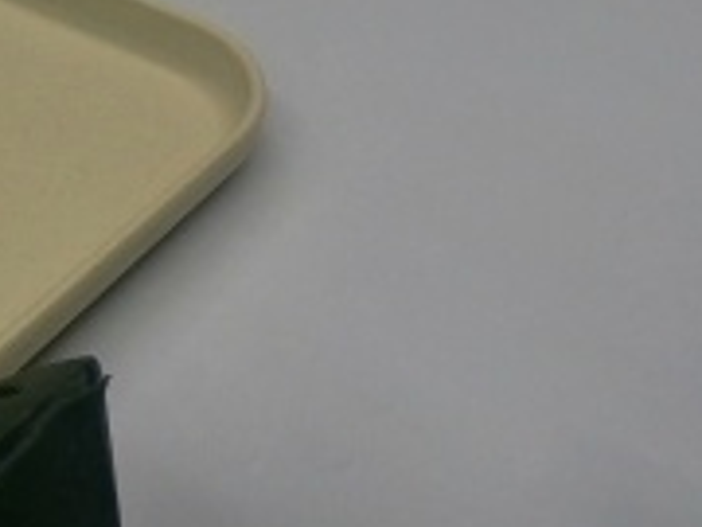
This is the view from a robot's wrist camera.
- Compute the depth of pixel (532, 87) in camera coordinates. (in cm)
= 24.0
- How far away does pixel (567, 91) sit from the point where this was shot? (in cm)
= 24.0
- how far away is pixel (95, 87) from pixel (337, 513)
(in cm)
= 12.3
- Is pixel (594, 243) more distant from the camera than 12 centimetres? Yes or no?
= yes
